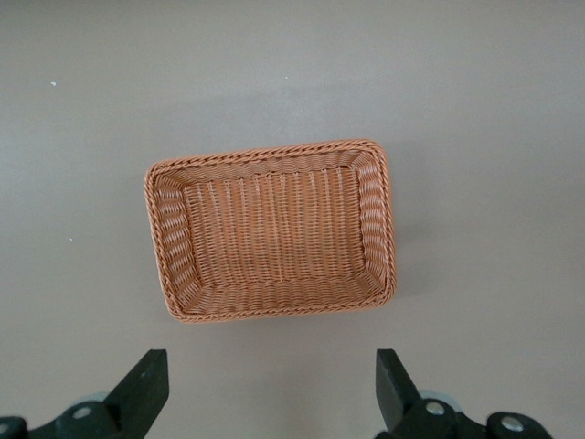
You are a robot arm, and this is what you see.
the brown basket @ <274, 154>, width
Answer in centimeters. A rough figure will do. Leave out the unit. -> 24
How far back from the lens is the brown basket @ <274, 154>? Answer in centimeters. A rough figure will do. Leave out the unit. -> 49
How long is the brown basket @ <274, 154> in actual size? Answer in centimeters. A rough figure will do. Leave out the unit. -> 34
